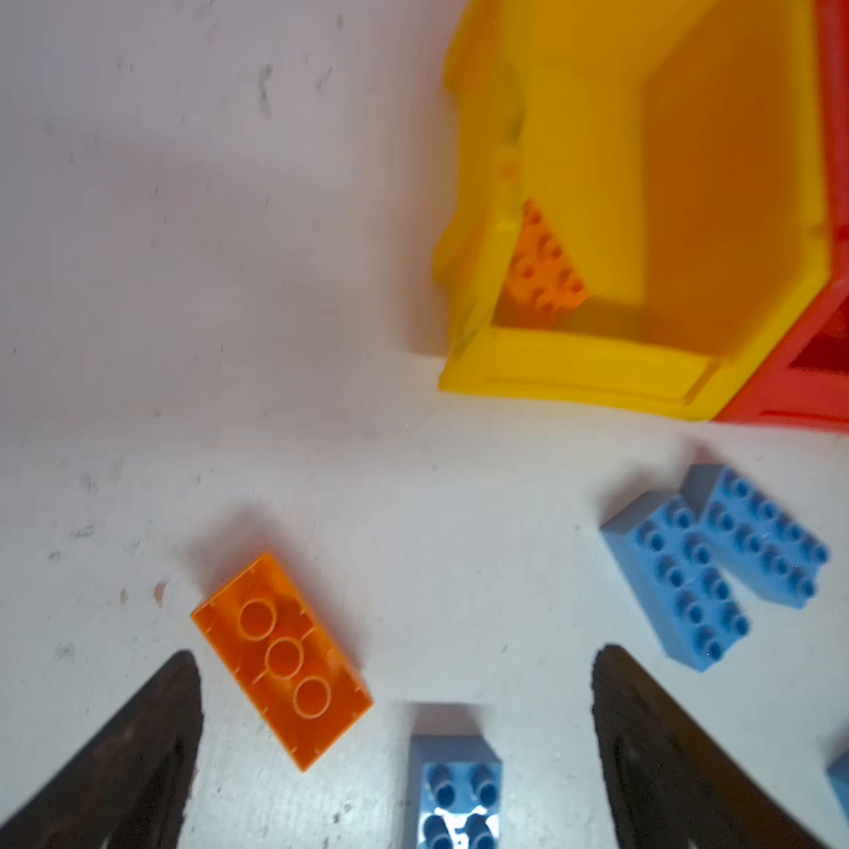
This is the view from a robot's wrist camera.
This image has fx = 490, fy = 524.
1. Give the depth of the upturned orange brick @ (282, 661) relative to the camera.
It's roughly 17.4 cm from the lens.
